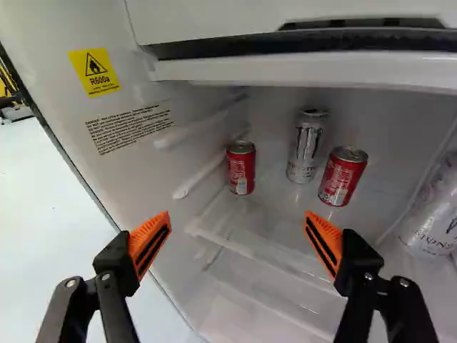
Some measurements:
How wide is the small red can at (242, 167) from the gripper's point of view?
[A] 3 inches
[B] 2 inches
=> [B]
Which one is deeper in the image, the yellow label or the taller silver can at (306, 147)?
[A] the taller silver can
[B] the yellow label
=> [A]
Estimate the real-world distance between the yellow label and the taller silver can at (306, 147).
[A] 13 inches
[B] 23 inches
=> [A]
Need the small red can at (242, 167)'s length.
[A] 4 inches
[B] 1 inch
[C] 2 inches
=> [A]
